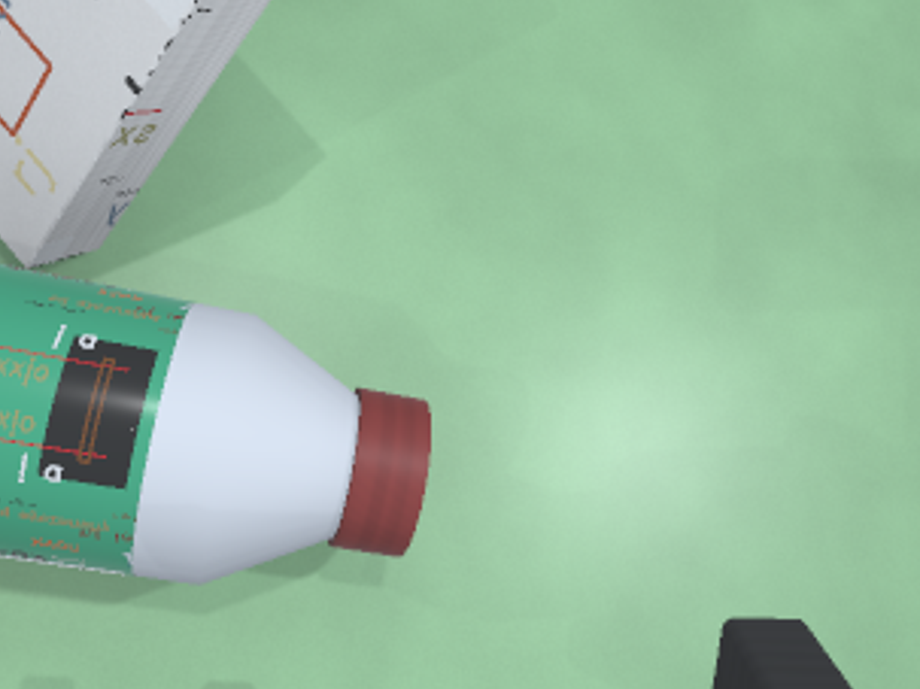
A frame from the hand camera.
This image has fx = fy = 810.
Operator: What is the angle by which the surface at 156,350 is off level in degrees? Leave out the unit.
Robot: 25
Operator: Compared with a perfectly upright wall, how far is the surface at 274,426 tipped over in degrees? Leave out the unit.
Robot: 62
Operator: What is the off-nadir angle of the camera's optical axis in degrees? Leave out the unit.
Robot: 21
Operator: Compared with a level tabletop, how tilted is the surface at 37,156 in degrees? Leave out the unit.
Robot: 49
